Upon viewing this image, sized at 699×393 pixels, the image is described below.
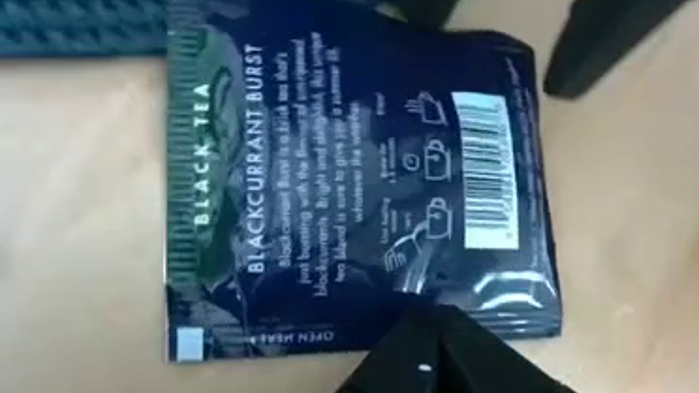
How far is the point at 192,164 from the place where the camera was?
86mm

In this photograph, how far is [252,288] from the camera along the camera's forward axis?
0.088m

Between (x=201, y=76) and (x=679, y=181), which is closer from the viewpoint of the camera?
(x=201, y=76)

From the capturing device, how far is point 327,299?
9.3cm

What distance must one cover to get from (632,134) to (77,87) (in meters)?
0.096

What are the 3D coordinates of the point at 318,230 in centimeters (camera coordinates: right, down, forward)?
(-0.5, 0.5, 9.5)

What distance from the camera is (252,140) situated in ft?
0.301

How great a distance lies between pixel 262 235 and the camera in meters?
0.090

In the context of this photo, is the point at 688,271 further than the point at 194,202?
Yes

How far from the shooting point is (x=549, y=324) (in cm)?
10.2

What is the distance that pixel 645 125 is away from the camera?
0.117 m

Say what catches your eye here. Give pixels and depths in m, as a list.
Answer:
- dark navy tea sachet [348,172]: 0.098 m

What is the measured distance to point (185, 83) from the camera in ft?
0.289

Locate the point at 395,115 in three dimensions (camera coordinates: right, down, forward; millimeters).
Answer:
(8, -13, 101)

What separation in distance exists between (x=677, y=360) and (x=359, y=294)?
0.201 ft

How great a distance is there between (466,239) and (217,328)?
43mm

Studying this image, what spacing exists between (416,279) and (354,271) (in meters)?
0.011
